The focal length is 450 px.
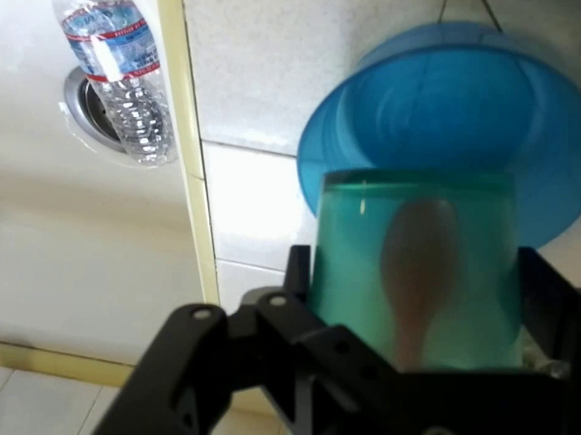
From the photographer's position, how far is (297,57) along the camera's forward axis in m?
0.207

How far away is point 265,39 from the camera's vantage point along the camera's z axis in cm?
20.4

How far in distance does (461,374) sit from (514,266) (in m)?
0.066

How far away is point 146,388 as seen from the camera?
9.0cm

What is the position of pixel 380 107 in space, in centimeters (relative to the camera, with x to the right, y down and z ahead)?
(4.3, -5.3, 21.5)

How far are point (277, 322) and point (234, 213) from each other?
19.0cm

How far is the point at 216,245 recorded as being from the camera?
327mm

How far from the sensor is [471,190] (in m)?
0.143

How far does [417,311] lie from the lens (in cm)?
14.1

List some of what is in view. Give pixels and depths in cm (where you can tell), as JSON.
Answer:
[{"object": "cup", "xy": [481, 242], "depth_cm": 14.0}, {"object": "plastic water bottle", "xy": [116, 63]}, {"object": "sink", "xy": [48, 261], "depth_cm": 61.4}, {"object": "reddish spoon", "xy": [419, 261], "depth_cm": 14.1}]

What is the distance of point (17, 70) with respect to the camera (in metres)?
0.483

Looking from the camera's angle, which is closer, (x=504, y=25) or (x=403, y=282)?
(x=403, y=282)

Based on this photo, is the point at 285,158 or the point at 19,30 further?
the point at 19,30

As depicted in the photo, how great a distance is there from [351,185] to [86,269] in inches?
21.48

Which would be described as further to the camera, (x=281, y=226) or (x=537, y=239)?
(x=281, y=226)

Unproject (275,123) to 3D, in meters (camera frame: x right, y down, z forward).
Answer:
(-0.007, -0.049, 0.237)

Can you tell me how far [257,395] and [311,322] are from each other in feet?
1.502

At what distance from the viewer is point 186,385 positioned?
9.0 centimetres
